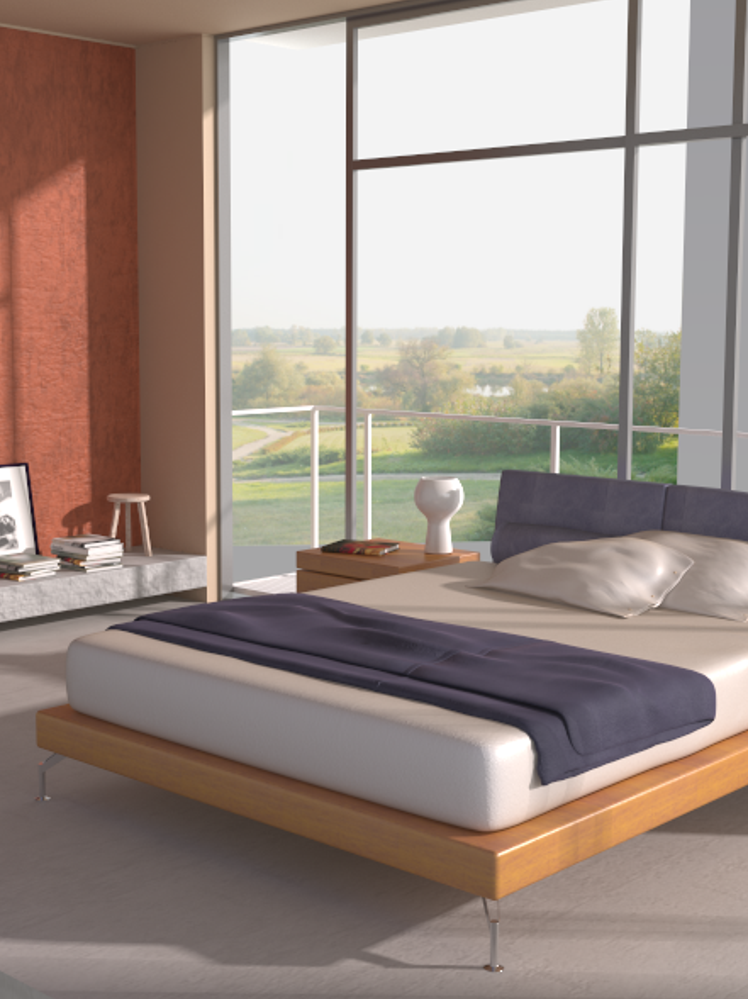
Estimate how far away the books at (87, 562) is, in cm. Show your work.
Opposite edges: (59, 563), (121, 561)
Actual span ~ 33.9 cm
Span in pixels = sqrt((121 - 59)**2 + (563 - 561)**2) = 62 px
Focal length ~ 1500 px
Depth = focal length * actual span / span in pixels = 1500 * 33.9 / 62 = 820.2 cm
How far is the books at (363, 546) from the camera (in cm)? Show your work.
Opposite edges: (319, 546), (399, 546)
Actual span ~ 36.9 cm
Span in pixels = 399 - 319 = 80 px
Depth = focal length * actual span / span in pixels = 1500 * 36.9 / 80 = 691.9 cm
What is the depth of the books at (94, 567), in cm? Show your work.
Opposite edges: (60, 566), (122, 567)
Actual span ~ 33.9 cm
Span in pixels = sqrt((122 - 60)**2 + (567 - 566)**2) = 62 px
Depth = focal length * actual span / span in pixels = 1500 * 33.9 / 62 = 820.2 cm
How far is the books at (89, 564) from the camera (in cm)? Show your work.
Opposite edges: (59, 564), (121, 564)
Actual span ~ 33.7 cm
Span in pixels = 121 - 59 = 62 px
Depth = focal length * actual span / span in pixels = 1500 * 33.7 / 62 = 815.3 cm
